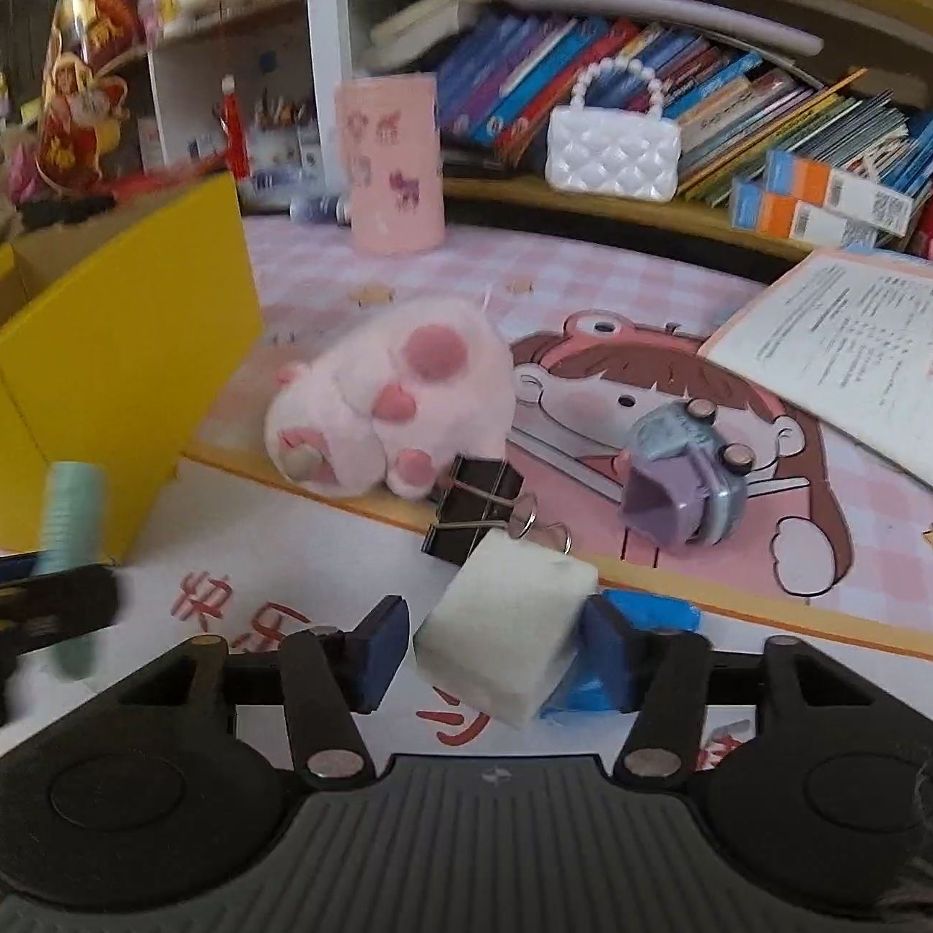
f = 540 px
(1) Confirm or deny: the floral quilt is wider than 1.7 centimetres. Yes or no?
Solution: This photo doesn't show any floral quilt.
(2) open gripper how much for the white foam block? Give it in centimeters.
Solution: 4.1 centimetres.
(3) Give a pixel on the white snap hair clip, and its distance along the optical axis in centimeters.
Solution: I can't spot any white snap hair clip.
